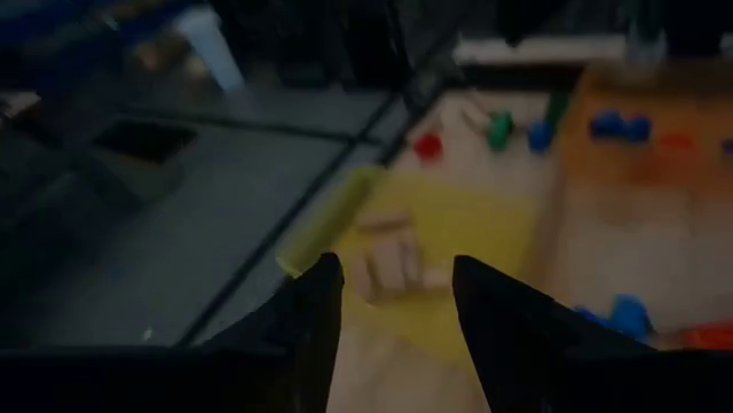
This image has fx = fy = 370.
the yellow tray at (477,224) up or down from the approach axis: down
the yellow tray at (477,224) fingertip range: 15.2 inches
